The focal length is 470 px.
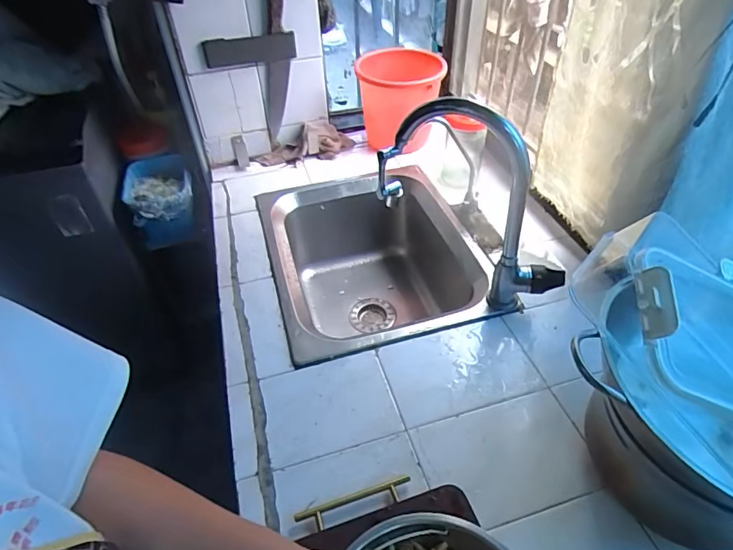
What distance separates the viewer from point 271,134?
44.77 inches

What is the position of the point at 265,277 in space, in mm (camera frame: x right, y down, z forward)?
(-187, 5, 882)

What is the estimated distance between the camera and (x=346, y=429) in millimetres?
666

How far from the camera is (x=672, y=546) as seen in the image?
0.545 m

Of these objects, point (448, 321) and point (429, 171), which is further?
point (429, 171)

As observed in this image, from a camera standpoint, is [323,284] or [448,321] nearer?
[448,321]

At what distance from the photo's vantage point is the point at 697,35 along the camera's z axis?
565 mm

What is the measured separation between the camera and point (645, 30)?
60.9 cm

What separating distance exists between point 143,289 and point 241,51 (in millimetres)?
646

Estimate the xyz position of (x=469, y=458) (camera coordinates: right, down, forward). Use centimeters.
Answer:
(13.5, 24.1, 62.4)

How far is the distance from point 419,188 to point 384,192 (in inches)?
13.90

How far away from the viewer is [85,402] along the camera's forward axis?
0.358m

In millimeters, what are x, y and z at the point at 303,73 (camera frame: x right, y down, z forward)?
(-144, -463, 1090)

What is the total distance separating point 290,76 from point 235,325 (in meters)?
0.617

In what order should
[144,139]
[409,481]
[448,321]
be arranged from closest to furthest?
[409,481]
[448,321]
[144,139]

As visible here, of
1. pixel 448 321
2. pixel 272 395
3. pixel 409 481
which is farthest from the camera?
pixel 448 321

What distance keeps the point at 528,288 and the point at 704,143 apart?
301 mm

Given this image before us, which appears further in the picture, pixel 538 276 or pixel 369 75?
pixel 369 75

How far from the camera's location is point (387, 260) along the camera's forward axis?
118.7 cm

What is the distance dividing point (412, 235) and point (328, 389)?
1.762 feet

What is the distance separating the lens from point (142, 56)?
119.5 centimetres

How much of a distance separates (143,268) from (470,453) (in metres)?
0.950

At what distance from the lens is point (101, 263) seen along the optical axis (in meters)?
1.156
